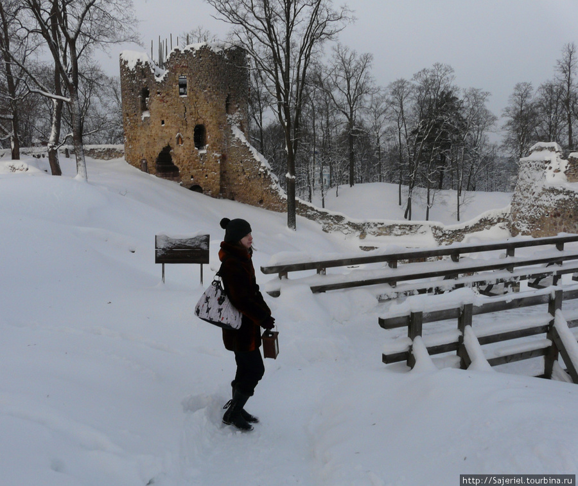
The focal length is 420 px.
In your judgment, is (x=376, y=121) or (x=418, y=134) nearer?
(x=418, y=134)

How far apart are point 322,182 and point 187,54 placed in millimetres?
13855

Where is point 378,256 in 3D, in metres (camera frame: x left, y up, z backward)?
(-1.43, -0.22, -6.66)

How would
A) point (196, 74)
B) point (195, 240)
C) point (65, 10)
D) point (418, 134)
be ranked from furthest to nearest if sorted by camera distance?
1. point (418, 134)
2. point (196, 74)
3. point (65, 10)
4. point (195, 240)

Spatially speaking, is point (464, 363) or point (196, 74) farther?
point (196, 74)

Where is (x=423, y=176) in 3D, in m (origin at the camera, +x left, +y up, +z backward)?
(-9.88, 4.88, -30.64)

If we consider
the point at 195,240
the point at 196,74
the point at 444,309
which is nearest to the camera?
the point at 444,309

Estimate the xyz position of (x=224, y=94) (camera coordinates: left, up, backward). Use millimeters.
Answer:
(2983, 6841, -19281)

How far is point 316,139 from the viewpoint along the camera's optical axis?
114ft

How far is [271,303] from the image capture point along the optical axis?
19.1 ft

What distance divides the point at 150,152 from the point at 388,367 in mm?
18111

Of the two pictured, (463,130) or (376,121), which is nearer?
(463,130)

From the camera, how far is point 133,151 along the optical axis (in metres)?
20.4

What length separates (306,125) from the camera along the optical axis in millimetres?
32906

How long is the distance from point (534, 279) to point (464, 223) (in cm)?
1180

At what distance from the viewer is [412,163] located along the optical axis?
28.9m

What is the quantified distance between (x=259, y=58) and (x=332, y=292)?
13984mm

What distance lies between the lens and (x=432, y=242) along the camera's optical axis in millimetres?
19844

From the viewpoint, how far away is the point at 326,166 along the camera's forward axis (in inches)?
1430

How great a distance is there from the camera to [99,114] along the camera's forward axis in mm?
40125

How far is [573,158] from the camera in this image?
1650cm

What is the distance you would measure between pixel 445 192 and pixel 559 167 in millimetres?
15961

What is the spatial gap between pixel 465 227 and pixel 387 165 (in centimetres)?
2522
